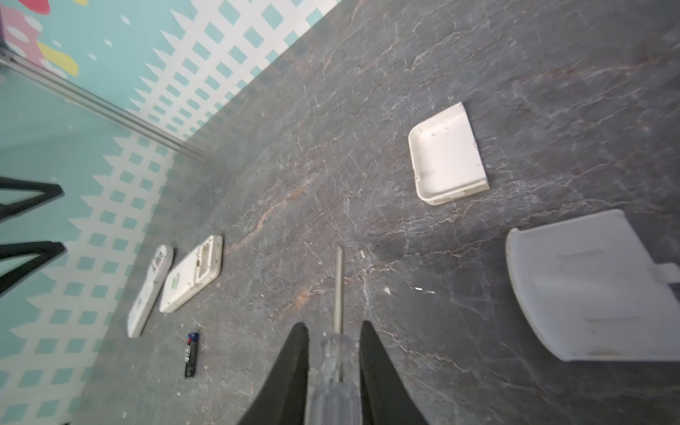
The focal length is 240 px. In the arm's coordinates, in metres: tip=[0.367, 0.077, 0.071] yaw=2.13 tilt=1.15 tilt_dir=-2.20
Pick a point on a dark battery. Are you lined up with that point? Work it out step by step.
Dark battery: at (192, 344)
Where the gripper would land, going straight down: (399, 343)
Gap right in the picture: about -0.255 m
Gap up in the picture: about 0.006 m
Picture right, in the arm's axes = (cos(yaw), sin(yaw)) = (cos(2.13), sin(2.13)) = (-0.531, 0.848)
Picture up, in the arm's axes = (-sin(yaw), cos(yaw)) = (-0.848, -0.531)
Move = gap right * picture right + gap up * picture up = -0.255 * (-0.531, 0.848) + 0.006 * (-0.848, -0.531) = (0.130, -0.219) m
New position = tip + move = (0.367, 0.077) + (0.130, -0.219) = (0.497, -0.142) m
Length of the move = sqrt(0.130^2 + (-0.219)^2) = 0.255 m
Lined up (within 0.02 m)? 0.255 >= 0.02, so no
